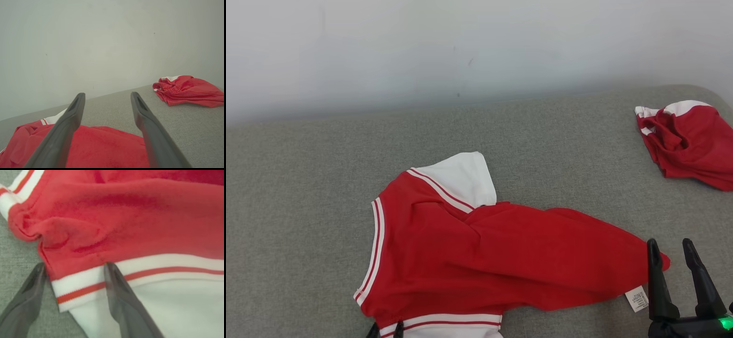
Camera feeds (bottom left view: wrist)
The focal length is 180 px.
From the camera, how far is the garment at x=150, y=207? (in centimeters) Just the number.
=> 12.1
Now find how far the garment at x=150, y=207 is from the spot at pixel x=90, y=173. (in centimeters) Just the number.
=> 5.0
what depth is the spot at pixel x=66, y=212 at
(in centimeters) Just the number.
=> 10.7
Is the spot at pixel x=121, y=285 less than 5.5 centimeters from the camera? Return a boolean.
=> False
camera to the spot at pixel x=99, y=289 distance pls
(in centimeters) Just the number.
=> 10.0
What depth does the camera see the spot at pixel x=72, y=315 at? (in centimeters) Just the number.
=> 9.1
